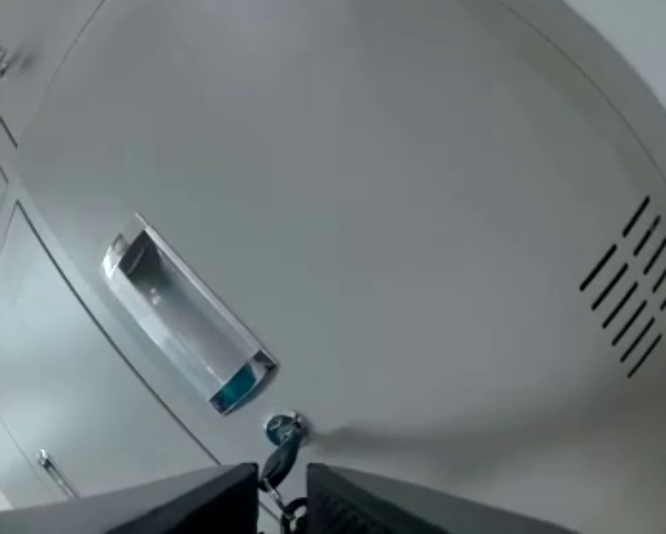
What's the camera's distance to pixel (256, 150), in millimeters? 134 mm.
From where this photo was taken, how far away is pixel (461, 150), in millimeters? 122 mm.
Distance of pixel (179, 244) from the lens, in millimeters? 140 mm.
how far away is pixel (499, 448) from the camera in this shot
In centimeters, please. 12.3 cm.
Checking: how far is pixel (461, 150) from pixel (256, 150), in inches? 3.6 in.
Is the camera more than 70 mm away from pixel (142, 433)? Yes.
